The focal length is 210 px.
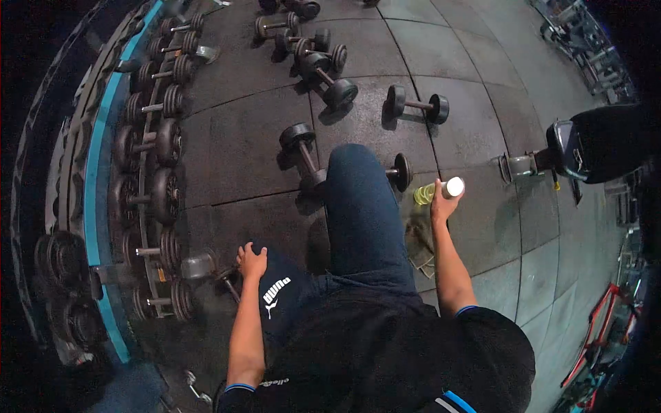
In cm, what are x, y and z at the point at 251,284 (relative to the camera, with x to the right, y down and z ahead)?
(-21.3, 19.9, 52.5)

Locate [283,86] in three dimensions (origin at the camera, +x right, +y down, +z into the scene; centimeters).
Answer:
(-20.8, -54.8, 80.9)

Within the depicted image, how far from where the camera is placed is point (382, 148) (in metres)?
0.822

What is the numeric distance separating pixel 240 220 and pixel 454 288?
2.627 ft

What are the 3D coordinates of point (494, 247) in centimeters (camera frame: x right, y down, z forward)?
(78.4, 17.6, 78.8)

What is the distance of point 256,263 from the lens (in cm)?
59.1

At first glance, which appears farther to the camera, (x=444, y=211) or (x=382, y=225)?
(x=444, y=211)

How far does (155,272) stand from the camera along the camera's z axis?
638 mm

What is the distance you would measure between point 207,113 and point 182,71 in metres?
0.271

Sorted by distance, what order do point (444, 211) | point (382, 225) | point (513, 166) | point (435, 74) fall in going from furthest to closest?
point (435, 74) > point (513, 166) > point (444, 211) > point (382, 225)

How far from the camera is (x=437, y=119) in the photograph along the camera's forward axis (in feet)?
2.422

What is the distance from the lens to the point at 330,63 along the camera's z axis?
0.764 metres

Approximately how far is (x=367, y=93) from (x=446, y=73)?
0.506m

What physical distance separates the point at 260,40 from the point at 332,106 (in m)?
0.576

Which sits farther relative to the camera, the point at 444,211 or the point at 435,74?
the point at 435,74

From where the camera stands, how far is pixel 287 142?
77.1cm

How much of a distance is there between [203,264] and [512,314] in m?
1.620

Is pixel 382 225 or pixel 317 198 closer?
pixel 382 225

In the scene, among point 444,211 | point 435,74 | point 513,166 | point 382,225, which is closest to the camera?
point 382,225

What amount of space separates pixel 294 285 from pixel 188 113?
39.12 inches

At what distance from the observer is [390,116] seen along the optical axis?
2.655 ft

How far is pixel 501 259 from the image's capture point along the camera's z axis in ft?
2.560

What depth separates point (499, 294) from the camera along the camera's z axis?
30.17 inches
